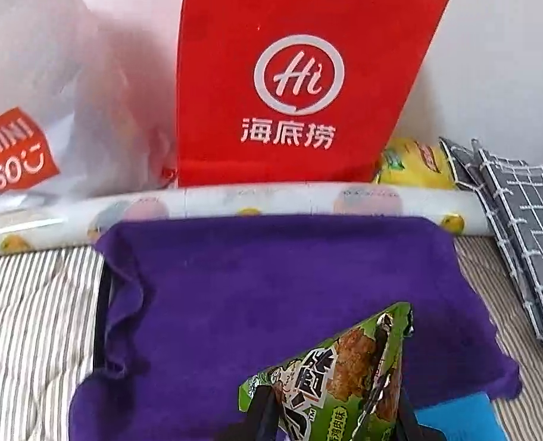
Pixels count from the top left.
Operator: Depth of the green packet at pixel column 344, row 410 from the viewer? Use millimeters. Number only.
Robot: 88
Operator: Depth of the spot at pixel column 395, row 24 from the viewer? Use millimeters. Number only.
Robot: 294
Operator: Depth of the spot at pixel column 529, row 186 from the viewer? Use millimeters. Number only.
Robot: 462
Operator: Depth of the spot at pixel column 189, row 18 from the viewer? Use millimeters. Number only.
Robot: 282
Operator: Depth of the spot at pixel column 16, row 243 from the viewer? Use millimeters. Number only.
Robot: 311
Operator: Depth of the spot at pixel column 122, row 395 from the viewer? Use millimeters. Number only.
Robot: 228
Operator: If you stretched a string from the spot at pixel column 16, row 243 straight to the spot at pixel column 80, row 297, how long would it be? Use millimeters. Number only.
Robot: 98
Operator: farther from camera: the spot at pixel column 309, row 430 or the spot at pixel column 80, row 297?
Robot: spot at pixel column 80, row 297
